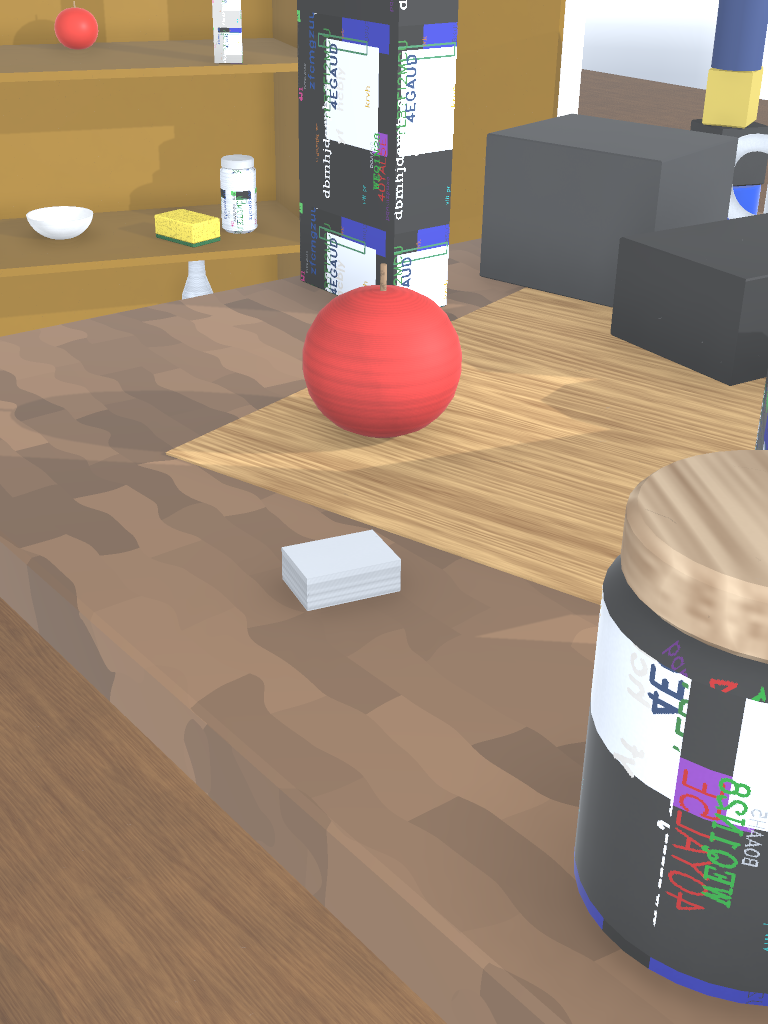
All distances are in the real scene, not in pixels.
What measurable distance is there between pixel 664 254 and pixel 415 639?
0.929 ft

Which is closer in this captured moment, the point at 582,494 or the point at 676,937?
the point at 676,937

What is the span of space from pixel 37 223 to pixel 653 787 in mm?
2075

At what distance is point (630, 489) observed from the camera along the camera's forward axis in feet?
1.57

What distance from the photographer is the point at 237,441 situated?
512 mm

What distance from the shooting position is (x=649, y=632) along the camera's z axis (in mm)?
242

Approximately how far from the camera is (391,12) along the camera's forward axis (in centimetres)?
59.4

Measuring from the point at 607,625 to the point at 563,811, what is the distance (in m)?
0.08

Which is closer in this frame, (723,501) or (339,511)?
(723,501)

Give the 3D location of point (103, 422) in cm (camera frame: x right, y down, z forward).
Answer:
(-11.5, -3.7, 53.0)

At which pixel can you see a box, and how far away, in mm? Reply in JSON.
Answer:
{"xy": [593, 197], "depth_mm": 659}

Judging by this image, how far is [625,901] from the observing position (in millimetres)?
264

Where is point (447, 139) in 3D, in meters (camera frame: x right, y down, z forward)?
(0.031, -0.182, 0.635)

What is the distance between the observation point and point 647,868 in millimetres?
256

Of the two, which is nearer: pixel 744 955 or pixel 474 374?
pixel 744 955

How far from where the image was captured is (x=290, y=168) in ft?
7.71

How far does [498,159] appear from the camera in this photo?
0.69 metres

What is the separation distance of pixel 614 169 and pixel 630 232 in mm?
32
